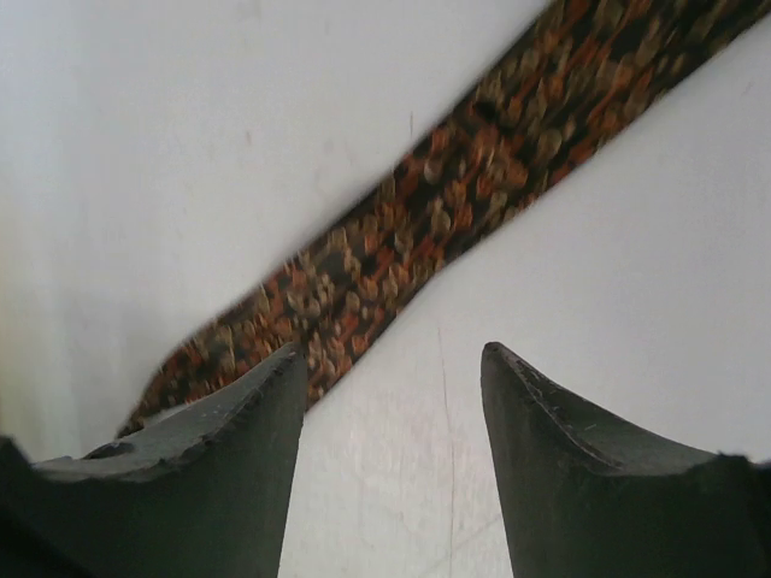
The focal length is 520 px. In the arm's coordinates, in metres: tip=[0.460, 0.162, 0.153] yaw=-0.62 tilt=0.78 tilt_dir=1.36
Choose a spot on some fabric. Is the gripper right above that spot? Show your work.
Fabric: at (604, 53)
Going straight down, the gripper lands at: (492, 277)
Gap right in the picture ≈ 0.050 m
Gap up in the picture ≈ 0.106 m
Picture right, in the arm's axes = (cos(yaw), sin(yaw)) = (cos(-0.62), sin(-0.62)) = (0.814, -0.581)
Picture up, in the arm's axes = (-sin(yaw), cos(yaw)) = (0.581, 0.814)
Move = gap right · picture right + gap up · picture up = 0.050 · (0.814, -0.581) + 0.106 · (0.581, 0.814) = (0.102, 0.057) m
Target = tip + move = (0.460, 0.162) + (0.102, 0.057) = (0.562, 0.219) m
Distance to move = √(0.102² + 0.057²) = 0.117 m
Lined up (within 0.02 m)? 0.117 ≥ 0.02, so no
